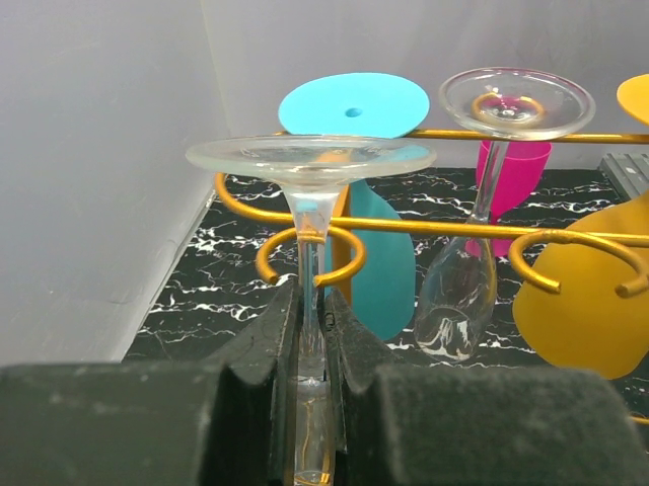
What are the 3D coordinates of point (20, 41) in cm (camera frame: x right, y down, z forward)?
(-29.1, -20.2, 38.7)

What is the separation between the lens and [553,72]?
0.657 meters

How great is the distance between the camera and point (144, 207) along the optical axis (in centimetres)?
58.1

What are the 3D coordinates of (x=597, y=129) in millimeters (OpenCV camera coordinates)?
(504, -210, 706)

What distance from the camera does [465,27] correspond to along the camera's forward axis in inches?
25.15

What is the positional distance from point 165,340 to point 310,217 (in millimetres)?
465

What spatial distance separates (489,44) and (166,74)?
52.5cm

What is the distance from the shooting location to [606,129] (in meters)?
0.703

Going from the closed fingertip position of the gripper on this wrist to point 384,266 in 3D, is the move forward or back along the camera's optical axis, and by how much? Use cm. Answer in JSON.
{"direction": "forward", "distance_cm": 10.6}

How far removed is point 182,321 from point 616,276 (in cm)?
47.9

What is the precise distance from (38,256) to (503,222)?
0.630 m

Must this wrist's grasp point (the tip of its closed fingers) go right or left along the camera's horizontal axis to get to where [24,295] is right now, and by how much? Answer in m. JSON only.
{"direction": "left", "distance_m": 0.290}

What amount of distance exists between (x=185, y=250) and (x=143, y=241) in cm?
7.8

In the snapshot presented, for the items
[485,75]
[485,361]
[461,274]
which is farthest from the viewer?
[485,361]

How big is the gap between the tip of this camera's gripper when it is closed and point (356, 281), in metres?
0.106

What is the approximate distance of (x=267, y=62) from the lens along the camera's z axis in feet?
2.435

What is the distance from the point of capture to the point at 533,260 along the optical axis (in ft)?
1.855

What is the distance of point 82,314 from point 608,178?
86.0 centimetres

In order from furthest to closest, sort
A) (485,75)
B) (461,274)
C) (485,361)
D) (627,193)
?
(627,193) → (485,361) → (461,274) → (485,75)

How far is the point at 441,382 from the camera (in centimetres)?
3.3

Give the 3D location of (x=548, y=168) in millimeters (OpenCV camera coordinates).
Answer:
(433, -145, 738)

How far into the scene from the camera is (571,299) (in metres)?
0.240

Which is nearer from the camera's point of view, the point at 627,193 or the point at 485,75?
the point at 485,75

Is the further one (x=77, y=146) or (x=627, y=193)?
(x=627, y=193)

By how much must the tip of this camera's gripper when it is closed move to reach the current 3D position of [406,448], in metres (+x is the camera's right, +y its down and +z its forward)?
(0.009, -0.002, -0.116)

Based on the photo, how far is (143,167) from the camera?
0.578 m

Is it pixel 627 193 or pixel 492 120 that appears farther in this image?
pixel 627 193
